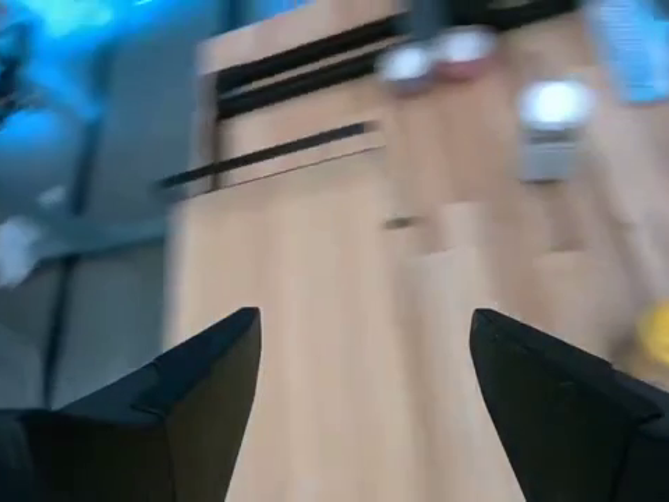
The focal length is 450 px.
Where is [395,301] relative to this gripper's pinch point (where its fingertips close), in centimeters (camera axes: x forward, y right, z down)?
(21.3, 3.6, 1.6)

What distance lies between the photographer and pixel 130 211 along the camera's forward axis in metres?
1.656

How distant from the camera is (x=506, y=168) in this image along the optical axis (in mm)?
495

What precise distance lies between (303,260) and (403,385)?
0.123 meters

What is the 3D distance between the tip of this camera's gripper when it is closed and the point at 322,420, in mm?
219

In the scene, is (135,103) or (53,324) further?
(135,103)

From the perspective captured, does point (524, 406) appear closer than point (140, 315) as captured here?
Yes

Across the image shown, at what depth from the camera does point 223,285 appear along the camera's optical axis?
14.64 inches

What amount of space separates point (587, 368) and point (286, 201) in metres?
0.327

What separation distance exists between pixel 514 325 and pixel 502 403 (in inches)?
0.62

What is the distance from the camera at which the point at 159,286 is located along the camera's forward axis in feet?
4.920

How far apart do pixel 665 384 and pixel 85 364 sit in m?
1.580

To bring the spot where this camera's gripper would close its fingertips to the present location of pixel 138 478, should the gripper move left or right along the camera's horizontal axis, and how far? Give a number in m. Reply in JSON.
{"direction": "left", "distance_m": 0.028}

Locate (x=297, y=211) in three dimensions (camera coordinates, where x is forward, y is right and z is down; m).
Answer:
(0.377, -0.031, -0.033)

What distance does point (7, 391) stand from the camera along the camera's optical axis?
1540 millimetres

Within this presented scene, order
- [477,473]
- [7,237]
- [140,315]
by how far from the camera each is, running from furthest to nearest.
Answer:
1. [7,237]
2. [140,315]
3. [477,473]

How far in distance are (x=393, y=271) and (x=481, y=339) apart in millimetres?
233

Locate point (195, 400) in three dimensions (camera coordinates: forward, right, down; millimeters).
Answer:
(63, -20, 21)

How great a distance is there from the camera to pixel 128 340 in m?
1.452

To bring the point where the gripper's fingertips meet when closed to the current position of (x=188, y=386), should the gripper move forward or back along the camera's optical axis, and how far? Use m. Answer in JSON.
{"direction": "back", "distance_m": 0.044}

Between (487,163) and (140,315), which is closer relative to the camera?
(487,163)

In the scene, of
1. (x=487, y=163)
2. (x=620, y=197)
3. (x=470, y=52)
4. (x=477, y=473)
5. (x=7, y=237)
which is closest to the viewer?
(x=477, y=473)

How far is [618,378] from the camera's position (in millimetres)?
69

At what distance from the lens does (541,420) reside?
7.6cm

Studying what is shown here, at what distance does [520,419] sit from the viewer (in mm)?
83

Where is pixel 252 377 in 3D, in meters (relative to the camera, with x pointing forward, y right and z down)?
(0.088, -0.016, 0.025)

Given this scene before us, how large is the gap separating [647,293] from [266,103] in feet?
1.673
